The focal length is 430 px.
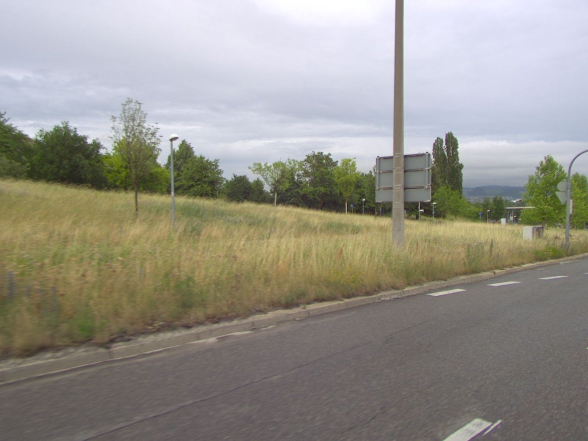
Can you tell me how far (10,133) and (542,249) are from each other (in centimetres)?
5509

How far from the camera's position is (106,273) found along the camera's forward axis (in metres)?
7.07

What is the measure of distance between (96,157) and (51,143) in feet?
20.9

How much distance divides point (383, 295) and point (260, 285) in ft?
9.58

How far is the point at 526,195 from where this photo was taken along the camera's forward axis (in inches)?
1795

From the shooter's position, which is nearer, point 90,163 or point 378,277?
point 378,277

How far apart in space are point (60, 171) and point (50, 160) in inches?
95.7

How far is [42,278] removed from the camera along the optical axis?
18.3ft

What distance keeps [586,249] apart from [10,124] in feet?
189

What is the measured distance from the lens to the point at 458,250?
1519cm

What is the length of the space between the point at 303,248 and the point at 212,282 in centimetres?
460

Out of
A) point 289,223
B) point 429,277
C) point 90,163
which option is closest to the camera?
point 429,277

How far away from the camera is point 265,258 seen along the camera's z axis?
9.25 metres

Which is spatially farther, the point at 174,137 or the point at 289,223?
the point at 289,223

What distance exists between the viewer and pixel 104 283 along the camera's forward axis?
6056 millimetres

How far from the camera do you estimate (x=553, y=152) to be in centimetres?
4429

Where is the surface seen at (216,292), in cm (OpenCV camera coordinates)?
(-122, 109, 665)

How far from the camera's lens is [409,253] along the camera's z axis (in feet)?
44.8

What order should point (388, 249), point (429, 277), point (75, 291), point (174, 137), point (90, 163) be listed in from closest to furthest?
point (75, 291) < point (429, 277) < point (388, 249) < point (174, 137) < point (90, 163)

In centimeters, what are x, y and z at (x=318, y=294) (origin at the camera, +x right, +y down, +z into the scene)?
(44, 131, 796)

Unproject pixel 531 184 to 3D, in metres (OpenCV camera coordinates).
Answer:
(23.37, -3.42, 44.92)

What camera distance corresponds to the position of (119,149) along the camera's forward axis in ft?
63.5
